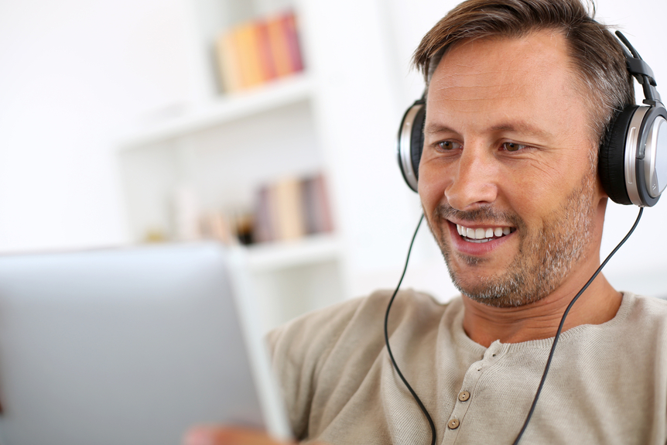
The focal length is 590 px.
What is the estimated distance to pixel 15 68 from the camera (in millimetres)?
3161

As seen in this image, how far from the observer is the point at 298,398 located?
3.48 ft

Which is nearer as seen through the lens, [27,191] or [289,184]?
[289,184]

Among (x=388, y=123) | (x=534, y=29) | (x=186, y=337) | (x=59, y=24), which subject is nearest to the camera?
(x=186, y=337)

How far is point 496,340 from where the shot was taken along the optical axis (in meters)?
0.90

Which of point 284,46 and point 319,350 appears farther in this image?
point 284,46

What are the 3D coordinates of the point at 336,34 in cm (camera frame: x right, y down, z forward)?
(1, -66, 205)

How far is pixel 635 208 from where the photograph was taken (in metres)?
1.28

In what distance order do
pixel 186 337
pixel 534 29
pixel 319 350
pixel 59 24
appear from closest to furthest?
pixel 186 337, pixel 534 29, pixel 319 350, pixel 59 24

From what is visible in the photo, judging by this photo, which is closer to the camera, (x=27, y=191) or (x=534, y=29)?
(x=534, y=29)

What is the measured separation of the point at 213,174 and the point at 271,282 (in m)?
0.61

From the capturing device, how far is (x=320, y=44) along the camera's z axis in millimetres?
2056

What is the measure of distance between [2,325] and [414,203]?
1.51 meters

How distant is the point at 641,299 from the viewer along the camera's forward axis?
0.86 m

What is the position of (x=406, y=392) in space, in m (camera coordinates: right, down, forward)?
(0.11, 0.26, 0.91)

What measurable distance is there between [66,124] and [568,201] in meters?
2.88

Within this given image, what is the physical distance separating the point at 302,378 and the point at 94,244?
243 cm

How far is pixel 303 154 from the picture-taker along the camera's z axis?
8.12ft

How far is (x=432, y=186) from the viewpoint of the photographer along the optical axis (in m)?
0.98

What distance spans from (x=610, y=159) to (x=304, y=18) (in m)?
1.46

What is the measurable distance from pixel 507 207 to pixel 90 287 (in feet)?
1.97

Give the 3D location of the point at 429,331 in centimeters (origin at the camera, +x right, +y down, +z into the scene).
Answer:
(17, 19, 105)

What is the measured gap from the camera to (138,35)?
2.92m
